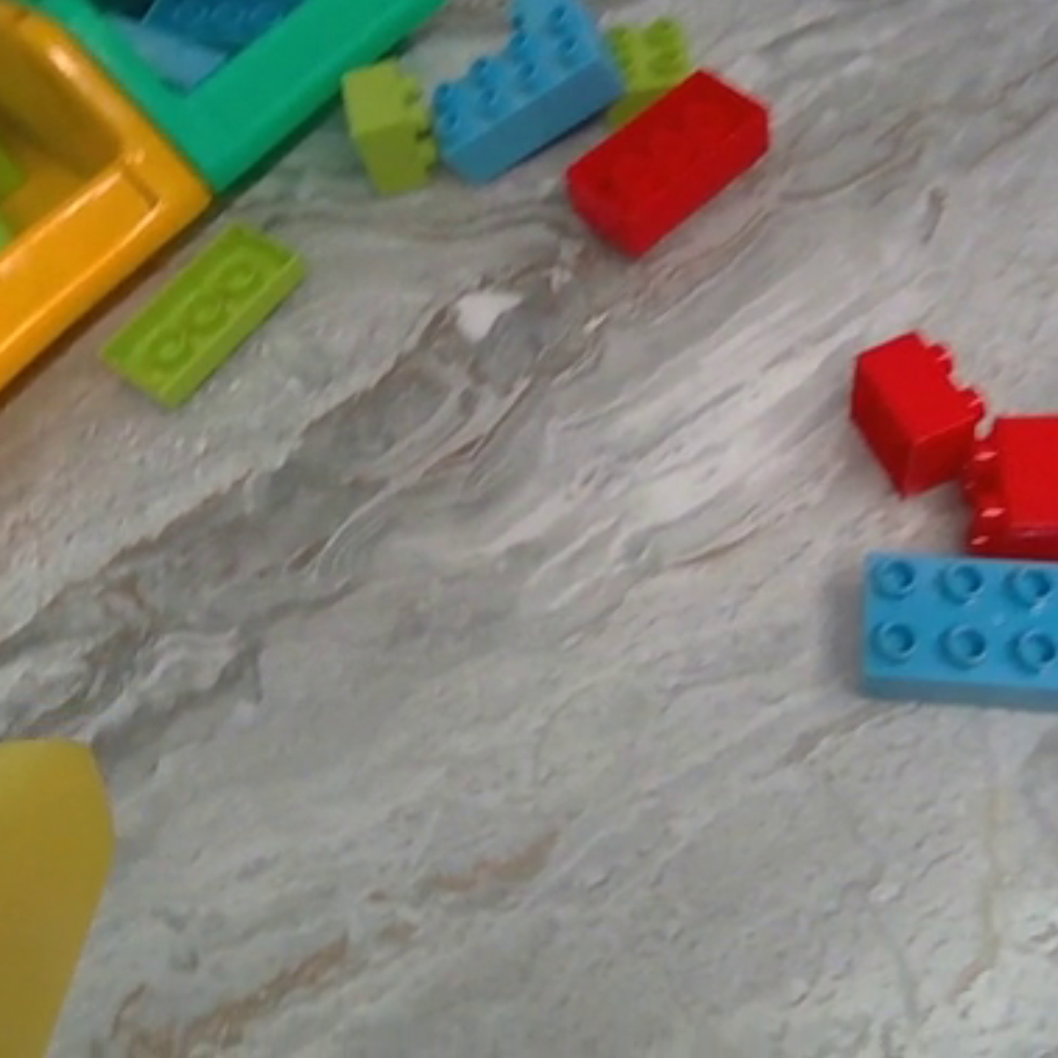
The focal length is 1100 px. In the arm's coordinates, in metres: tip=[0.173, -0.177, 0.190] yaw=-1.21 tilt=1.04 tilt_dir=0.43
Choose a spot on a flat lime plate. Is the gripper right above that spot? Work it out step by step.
Flat lime plate: pixel (205, 314)
Spot straight below the gripper: (746, 1002)
Offset right in the picture ≈ -0.164 m
Offset up in the picture ≈ 0.198 m
Picture right, in the arm's axes = (cos(yaw), sin(yaw)) = (cos(-1.21), sin(-1.21)) = (0.353, -0.936)
Picture up, in the arm's axes = (-sin(yaw), cos(yaw)) = (0.936, 0.353)
Move = offset right × picture right + offset up × picture up = -0.164 × (0.353, -0.936) + 0.198 × (0.936, 0.353) = (0.127, 0.223) m
Goal = tip + move = (0.173, -0.177) + (0.127, 0.223) = (0.300, 0.046) m
Distance to move = √(0.127² + 0.223²) = 0.257 m
Lined up (within 0.02 m)? 0.257 ≥ 0.02, so no
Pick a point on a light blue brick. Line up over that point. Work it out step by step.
Light blue brick: pixel (1006, 626)
Spot straight below the gripper: (746, 1002)
Offset right in the picture ≈ 0.066 m
Offset up in the picture ≈ 0.077 m
Picture right, in the arm's axes = (cos(yaw), sin(yaw)) = (cos(-1.21), sin(-1.21)) = (0.353, -0.936)
Picture up, in the arm's axes = (-sin(yaw), cos(yaw)) = (0.936, 0.353)
Move = offset right × picture right + offset up × picture up = 0.066 × (0.353, -0.936) + 0.077 × (0.936, 0.353) = (0.095, -0.035) m
Goal = tip + move = (0.173, -0.177) + (0.095, -0.035) = (0.268, -0.212) m
Distance to move = √(0.095² + (-0.035)²) = 0.101 m
Lined up before the move (within 0.02 m)? 0.101 ≥ 0.02, so no
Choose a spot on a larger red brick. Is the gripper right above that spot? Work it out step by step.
Larger red brick: pixel (671, 157)
Spot straight below the gripper: (746, 1002)
Offset right in the picture ≈ -0.009 m
Offset up in the picture ≈ 0.236 m
Picture right, in the arm's axes = (cos(yaw), sin(yaw)) = (cos(-1.21), sin(-1.21)) = (0.353, -0.936)
Picture up, in the arm's axes = (-sin(yaw), cos(yaw)) = (0.936, 0.353)
Move = offset right × picture right + offset up × picture up = -0.009 × (0.353, -0.936) + 0.236 × (0.936, 0.353) = (0.218, 0.092) m
Goal = tip + move = (0.173, -0.177) + (0.218, 0.092) = (0.391, -0.085) m
Distance to move = √(0.218² + 0.092²) = 0.237 m
Lined up (within 0.02 m)? 0.237 ≥ 0.02, so no
